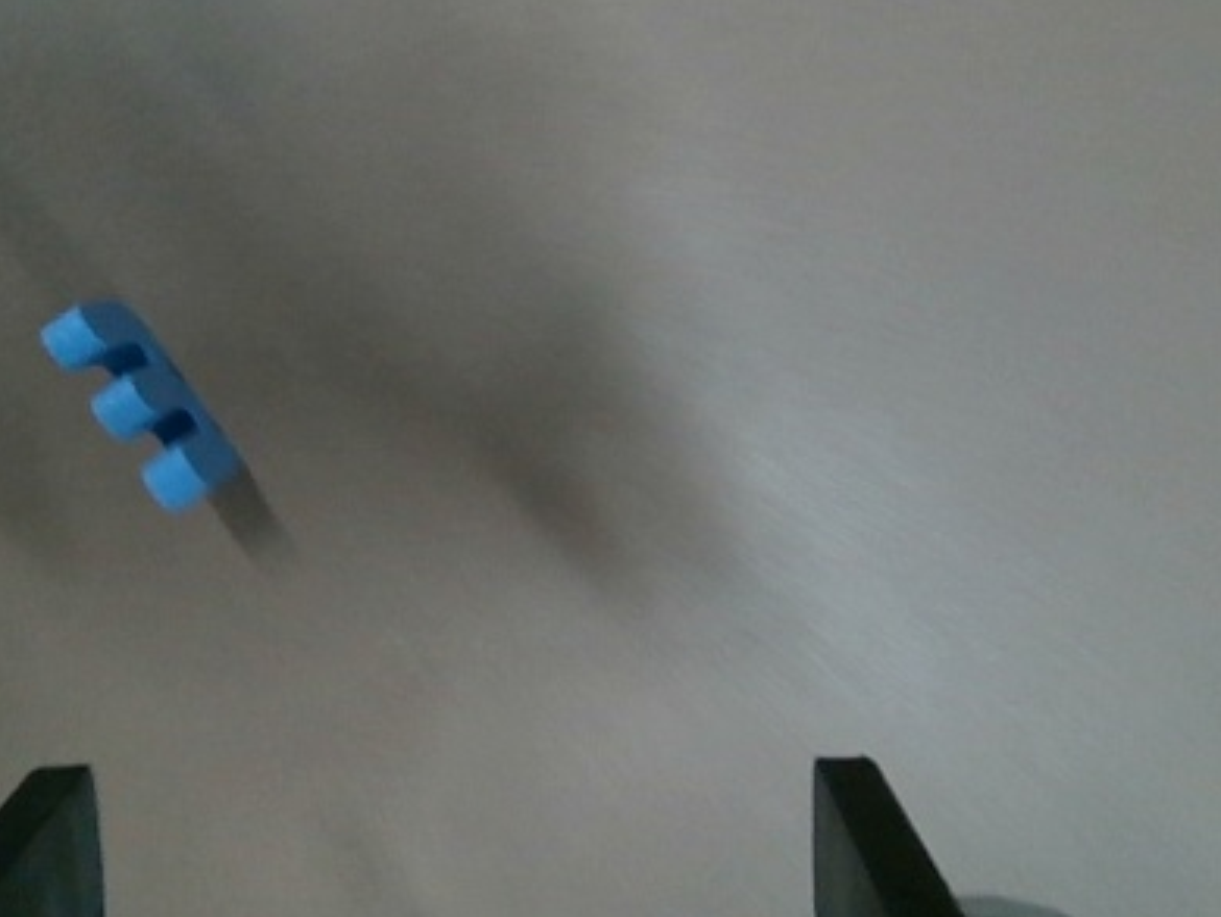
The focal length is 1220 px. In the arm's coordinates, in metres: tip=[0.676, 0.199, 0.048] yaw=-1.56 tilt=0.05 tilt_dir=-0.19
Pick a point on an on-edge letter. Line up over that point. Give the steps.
On-edge letter: at (148, 414)
Spot straight below the gripper: (472, 654)
Offset right in the picture ≈ -0.049 m
Offset up in the picture ≈ 0.047 m
Picture right, in the arm's axes = (cos(yaw), sin(yaw)) = (cos(-1.56), sin(-1.56)) = (0.011, -1.000)
Picture up, in the arm's axes = (-sin(yaw), cos(yaw)) = (1.000, 0.011)
Move = offset right × picture right + offset up × picture up = -0.049 × (0.011, -1.000) + 0.047 × (1.000, 0.011) = (0.046, 0.050) m
Goal = tip + move = (0.676, 0.199) + (0.046, 0.050) = (0.722, 0.249) m
Length of the move = √(0.046² + 0.050²) = 0.068 m
Lined up before the move (within 0.02 m)? 0.068 ≥ 0.02, so no
